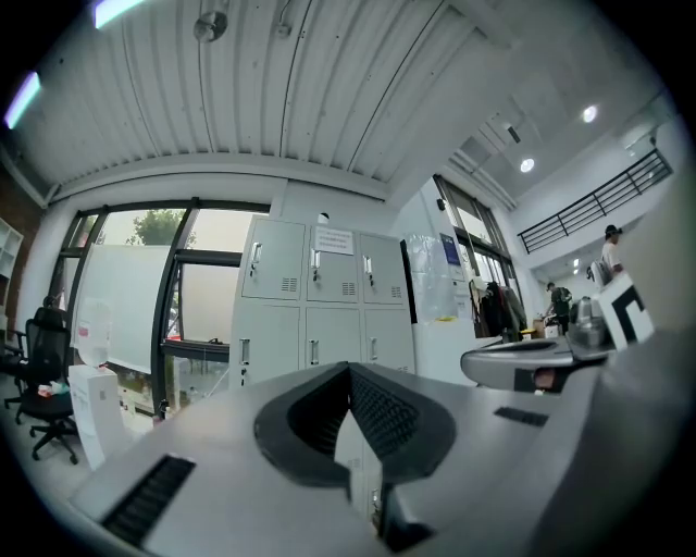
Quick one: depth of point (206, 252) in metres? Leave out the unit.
1.24
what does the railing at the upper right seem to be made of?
black metal
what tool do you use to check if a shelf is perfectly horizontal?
a spirit level
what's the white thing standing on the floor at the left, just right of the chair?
a water dispenser
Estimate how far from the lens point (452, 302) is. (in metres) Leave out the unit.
1.12
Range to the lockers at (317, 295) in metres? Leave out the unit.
0.77
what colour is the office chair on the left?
the office chair is black.
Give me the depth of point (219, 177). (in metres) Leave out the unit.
1.25
